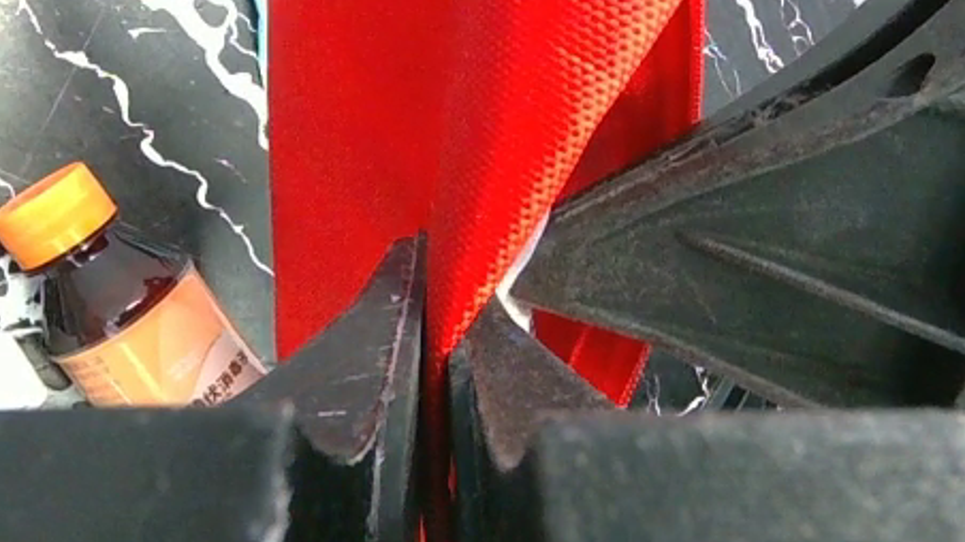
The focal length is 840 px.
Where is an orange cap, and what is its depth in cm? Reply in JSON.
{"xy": [50, 216], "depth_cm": 21.3}
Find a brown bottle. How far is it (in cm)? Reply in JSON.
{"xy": [135, 327], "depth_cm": 21.7}
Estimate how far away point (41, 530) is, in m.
0.031
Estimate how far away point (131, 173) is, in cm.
26.0
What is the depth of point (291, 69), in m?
0.155
